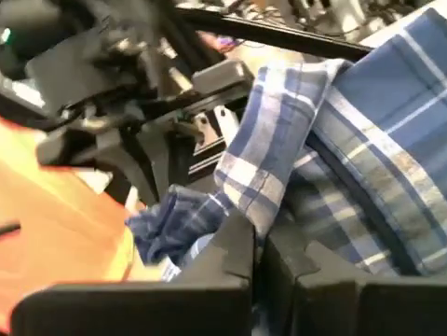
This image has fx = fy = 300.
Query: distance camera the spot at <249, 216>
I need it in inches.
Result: 3.4 inches.
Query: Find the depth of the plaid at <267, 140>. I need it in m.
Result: Looks like 0.093 meters.
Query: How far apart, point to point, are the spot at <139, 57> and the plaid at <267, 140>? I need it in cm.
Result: roughly 15.5 centimeters
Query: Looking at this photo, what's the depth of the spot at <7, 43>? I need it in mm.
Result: Roughly 220 millimeters from the viewpoint.
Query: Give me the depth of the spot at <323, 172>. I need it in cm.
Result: 11.5 centimeters.
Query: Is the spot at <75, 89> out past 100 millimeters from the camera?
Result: yes
